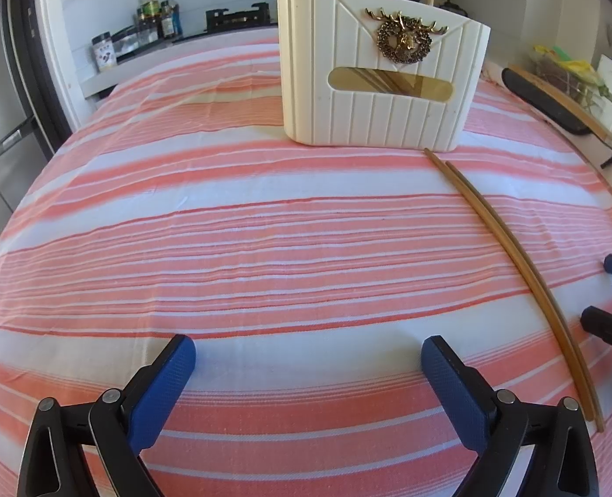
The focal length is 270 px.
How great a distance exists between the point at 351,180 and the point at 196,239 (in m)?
0.104

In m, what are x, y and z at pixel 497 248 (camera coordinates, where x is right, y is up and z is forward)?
(0.121, 0.002, 0.140)

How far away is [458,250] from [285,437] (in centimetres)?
13.2

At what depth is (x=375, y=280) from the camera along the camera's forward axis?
0.421 ft

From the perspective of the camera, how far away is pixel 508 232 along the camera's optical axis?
143 millimetres

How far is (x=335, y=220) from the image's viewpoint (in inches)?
6.00

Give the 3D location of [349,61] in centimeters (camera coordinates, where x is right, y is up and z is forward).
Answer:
(2.8, 12.5, 14.7)

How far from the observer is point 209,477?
0.072m

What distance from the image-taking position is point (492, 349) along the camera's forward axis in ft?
0.333

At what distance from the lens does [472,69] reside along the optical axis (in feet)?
0.460

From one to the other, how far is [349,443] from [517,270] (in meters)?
0.138

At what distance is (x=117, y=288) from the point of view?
0.408ft

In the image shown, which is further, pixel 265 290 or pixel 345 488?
pixel 265 290

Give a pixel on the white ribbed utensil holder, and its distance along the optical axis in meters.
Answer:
[378,78], 0.157 meters

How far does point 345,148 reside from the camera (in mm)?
200

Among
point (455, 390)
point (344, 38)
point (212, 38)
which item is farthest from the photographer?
point (212, 38)

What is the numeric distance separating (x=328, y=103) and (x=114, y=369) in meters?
0.209

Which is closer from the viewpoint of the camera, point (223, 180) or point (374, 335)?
point (374, 335)
